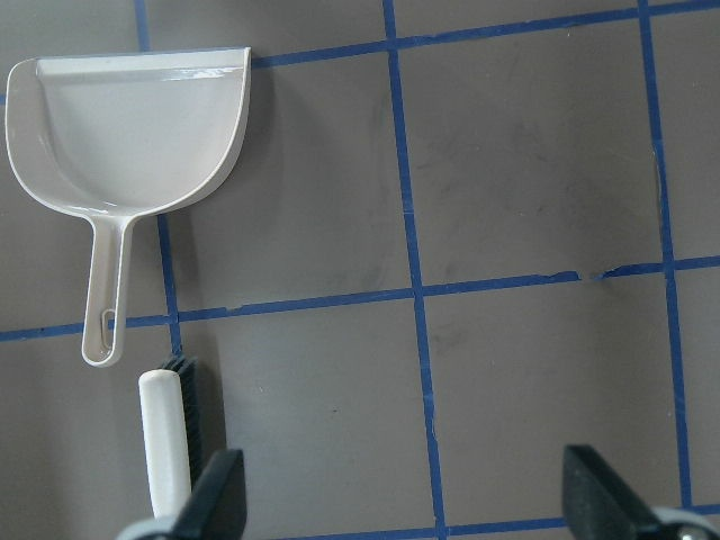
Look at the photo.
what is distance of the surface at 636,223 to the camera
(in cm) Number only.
49.1
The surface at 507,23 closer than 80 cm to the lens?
yes
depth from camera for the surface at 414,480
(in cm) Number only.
51.2
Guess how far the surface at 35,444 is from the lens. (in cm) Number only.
53.3
